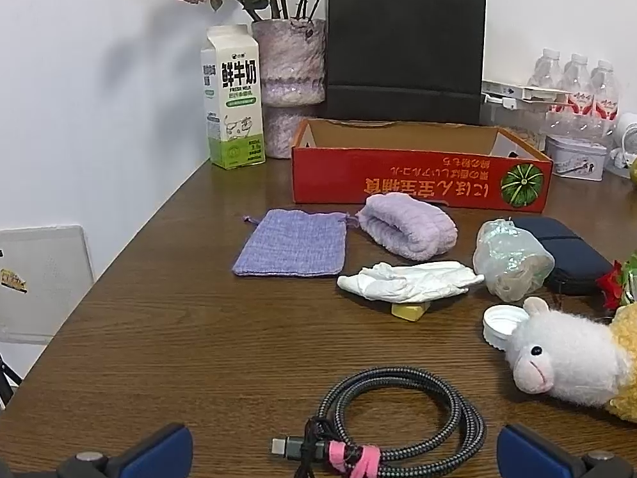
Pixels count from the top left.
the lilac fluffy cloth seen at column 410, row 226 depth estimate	16.4 inches.
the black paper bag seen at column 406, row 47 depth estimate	26.4 inches.
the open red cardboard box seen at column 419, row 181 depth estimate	21.8 inches.
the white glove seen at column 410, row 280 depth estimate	14.3 inches.
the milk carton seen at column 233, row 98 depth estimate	26.2 inches.
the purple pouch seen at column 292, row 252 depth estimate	17.5 inches.
